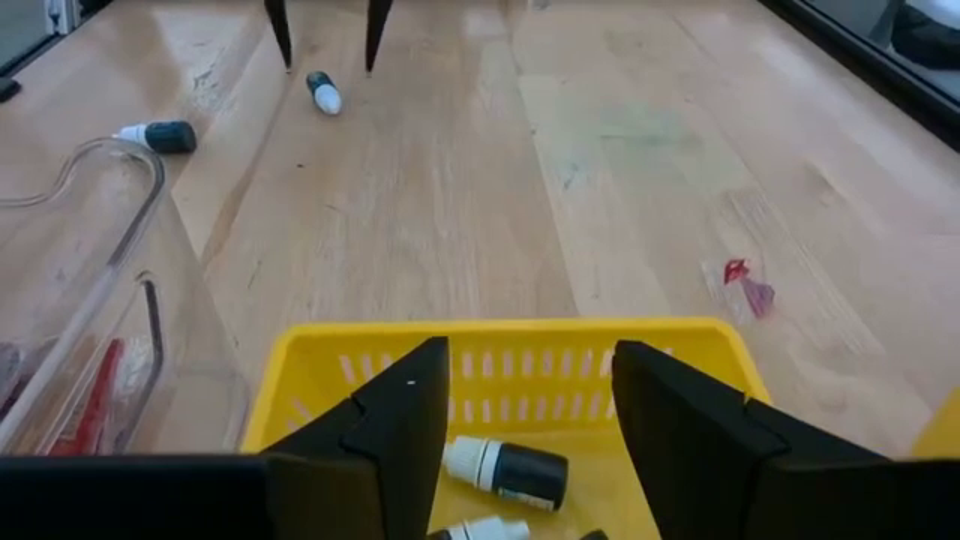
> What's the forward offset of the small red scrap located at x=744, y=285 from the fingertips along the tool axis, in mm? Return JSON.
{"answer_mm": 140}
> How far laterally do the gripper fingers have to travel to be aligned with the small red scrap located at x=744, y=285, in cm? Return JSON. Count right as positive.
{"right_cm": 12.7}
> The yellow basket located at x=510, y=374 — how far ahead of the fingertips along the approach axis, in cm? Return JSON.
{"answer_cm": 5.6}
